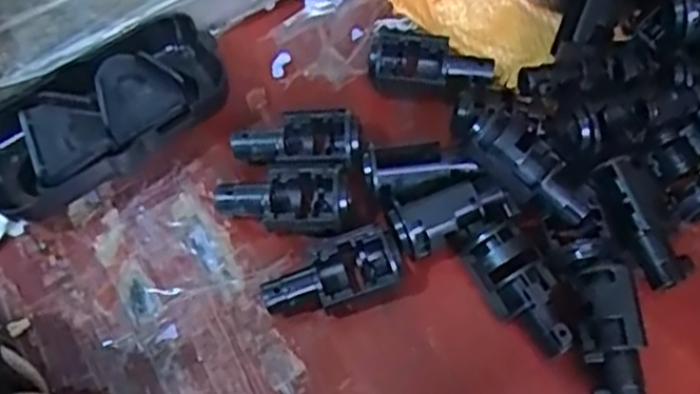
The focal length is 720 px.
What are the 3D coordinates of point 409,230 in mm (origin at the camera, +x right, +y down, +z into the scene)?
(23, 13, 275)

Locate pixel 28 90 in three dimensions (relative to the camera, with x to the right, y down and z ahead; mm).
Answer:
(-136, -45, 308)

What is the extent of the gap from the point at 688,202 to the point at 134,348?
218 millimetres

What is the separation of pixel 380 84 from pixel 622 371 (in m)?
0.151

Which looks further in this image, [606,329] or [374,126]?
[374,126]

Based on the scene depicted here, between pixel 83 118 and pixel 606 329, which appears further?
pixel 83 118

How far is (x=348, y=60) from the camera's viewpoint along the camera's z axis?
337 mm

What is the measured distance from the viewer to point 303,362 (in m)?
0.274

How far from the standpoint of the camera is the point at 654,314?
0.273 m

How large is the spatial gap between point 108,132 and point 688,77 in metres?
0.242

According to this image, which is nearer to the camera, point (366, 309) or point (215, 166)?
point (366, 309)

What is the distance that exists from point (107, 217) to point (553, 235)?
18.2 centimetres

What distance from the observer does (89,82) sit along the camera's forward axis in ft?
0.997

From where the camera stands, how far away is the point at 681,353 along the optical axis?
268 millimetres

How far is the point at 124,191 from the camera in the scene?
0.307 metres

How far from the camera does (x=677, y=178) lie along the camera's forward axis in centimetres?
29.5

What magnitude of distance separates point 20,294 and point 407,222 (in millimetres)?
157

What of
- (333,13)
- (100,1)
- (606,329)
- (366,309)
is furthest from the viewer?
(333,13)

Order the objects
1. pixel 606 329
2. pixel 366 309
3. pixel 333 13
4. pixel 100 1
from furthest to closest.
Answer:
pixel 333 13
pixel 100 1
pixel 366 309
pixel 606 329

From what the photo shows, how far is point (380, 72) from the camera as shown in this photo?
0.310m

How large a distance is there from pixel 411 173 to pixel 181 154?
0.101 meters

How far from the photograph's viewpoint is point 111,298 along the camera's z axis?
288 mm

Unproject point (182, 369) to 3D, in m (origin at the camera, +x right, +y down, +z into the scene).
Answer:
(-0.063, 0.065, 0.273)
